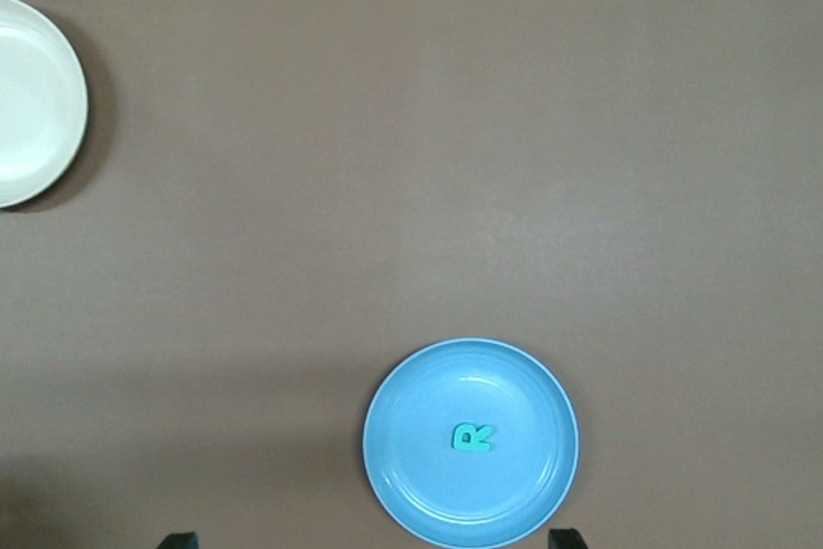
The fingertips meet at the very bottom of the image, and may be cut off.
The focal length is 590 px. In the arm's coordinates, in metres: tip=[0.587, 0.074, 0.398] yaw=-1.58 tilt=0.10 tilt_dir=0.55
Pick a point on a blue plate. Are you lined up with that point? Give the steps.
Blue plate: pixel (470, 428)
Going straight down, the gripper lands at: (422, 374)
Error right in the picture ≈ 0.044 m
Error up in the picture ≈ -0.052 m
Picture right, in the arm's axes = (cos(yaw), sin(yaw)) = (cos(-1.58), sin(-1.58)) = (-0.009, -1.000)
Picture up, in the arm's axes = (-sin(yaw), cos(yaw)) = (1.000, -0.009)
Move = error right * picture right + error up * picture up = 0.044 * (-0.009, -1.000) + (-0.052) * (1.000, -0.009) = (-0.052, -0.044) m
Target = tip + move = (0.587, 0.074) + (-0.052, -0.044) = (0.535, 0.030) m
Length of the move = sqrt((-0.052)^2 + (-0.044)^2) = 0.068 m
Lined up (within 0.02 m)? 0.068 >= 0.02, so no
